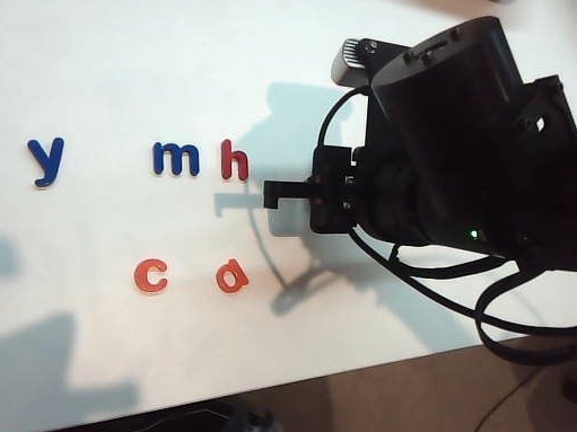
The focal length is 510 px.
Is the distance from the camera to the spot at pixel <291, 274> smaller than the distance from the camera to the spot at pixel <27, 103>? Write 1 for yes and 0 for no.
0

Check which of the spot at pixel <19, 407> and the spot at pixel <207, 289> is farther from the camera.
The spot at pixel <207, 289>

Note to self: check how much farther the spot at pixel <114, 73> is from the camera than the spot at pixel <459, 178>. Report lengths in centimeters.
16.2 cm

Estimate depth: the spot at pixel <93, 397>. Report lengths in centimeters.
34.2 cm

